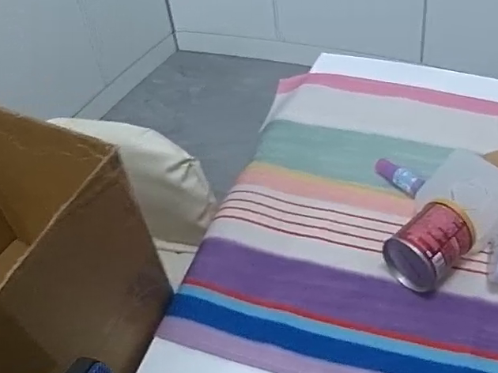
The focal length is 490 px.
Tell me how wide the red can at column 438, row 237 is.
0.052m.
